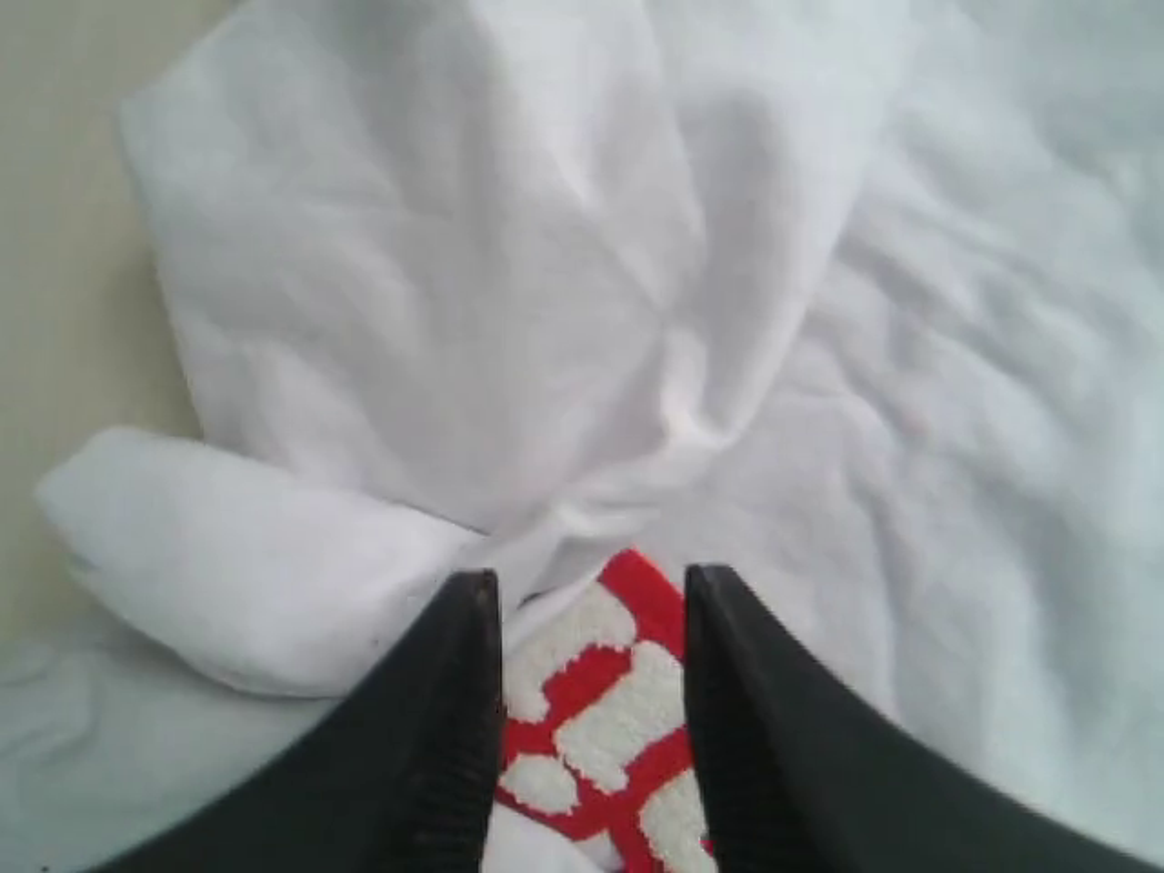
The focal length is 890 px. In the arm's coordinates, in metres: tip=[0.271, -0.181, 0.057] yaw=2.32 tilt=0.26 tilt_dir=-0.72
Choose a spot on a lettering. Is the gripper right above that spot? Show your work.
Lettering: pixel (621, 708)
Spot straight below the gripper: (674, 429)
Error right in the picture ≈ -0.009 m
Error up in the picture ≈ -0.072 m
Picture right, in the arm's axes = (cos(yaw), sin(yaw)) = (cos(2.32), sin(2.32)) = (-0.681, 0.732)
Picture up, in the arm's axes = (-sin(yaw), cos(yaw)) = (-0.732, -0.681)
Move = error right × picture right + error up × picture up = -0.009 × (-0.681, 0.732) + (-0.072) × (-0.732, -0.681) = (0.059, 0.042) m
Target = tip + move = (0.271, -0.181) + (0.059, 0.042) = (0.330, -0.139) m
Length of the move = √(0.059² + 0.042²) = 0.072 m
Lined up (within 0.02 m)? 0.072 ≥ 0.02, so no
